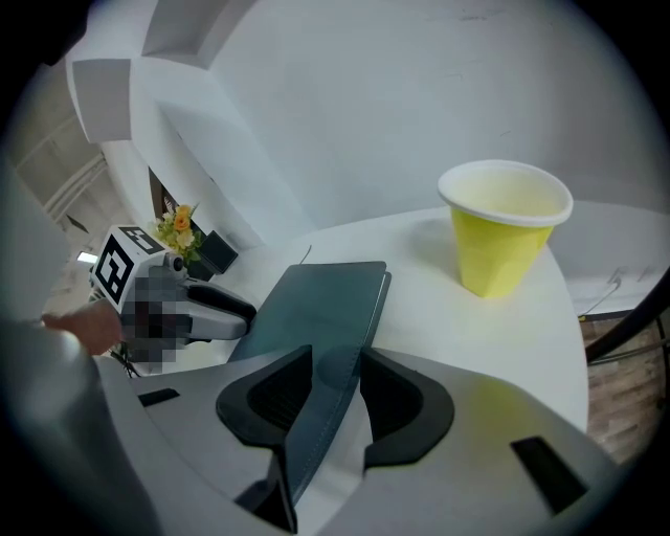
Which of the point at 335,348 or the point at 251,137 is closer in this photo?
the point at 335,348

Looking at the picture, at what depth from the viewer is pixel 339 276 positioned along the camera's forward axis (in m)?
0.151

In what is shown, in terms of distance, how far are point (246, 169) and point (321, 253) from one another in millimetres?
290

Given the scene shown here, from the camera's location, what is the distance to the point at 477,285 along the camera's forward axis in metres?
0.106

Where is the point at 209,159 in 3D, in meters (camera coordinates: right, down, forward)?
(-0.295, -0.254, 0.259)

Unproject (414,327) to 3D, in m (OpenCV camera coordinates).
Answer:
(0.066, 0.050, 0.124)

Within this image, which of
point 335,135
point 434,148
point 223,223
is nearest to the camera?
point 434,148

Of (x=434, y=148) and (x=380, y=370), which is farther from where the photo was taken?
(x=434, y=148)

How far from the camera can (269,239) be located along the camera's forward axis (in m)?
0.437

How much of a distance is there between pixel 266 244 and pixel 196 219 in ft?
1.240

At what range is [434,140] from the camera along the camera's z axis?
205mm

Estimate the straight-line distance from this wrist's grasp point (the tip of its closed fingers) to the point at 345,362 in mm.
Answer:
23

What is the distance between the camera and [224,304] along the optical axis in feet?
0.590

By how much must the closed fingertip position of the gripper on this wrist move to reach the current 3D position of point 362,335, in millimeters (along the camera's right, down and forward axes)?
(27, -1, 11)

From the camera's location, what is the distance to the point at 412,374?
0.063 metres

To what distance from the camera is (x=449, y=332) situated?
106 millimetres

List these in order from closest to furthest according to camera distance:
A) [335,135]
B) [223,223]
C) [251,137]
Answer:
[335,135] → [251,137] → [223,223]

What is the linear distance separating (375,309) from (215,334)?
0.540 feet

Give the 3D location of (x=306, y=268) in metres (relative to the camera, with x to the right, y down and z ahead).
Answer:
(-0.036, -0.001, 0.180)

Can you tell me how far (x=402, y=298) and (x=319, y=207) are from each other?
1.047ft

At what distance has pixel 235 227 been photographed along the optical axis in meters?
0.435

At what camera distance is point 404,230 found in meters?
0.214

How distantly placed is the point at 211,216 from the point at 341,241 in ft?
1.589

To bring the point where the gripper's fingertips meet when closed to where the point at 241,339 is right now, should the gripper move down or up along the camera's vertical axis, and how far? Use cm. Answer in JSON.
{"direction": "down", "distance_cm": 2.8}

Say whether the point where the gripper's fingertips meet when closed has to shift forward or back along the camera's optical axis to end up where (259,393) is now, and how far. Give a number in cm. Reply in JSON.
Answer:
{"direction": "back", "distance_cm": 5.3}

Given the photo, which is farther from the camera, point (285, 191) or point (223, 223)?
point (223, 223)

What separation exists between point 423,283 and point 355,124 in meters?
0.301
